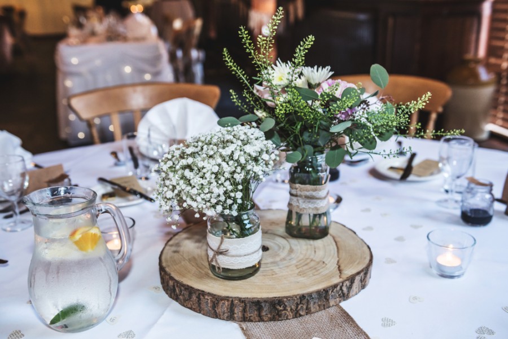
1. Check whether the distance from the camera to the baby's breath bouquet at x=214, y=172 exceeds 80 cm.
yes
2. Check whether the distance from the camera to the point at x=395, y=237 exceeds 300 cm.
no
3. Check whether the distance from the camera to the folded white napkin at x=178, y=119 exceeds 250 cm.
no
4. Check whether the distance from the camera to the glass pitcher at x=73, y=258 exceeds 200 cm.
no
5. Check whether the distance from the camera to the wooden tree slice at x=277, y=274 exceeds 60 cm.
yes
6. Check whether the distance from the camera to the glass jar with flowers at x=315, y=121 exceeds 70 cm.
yes
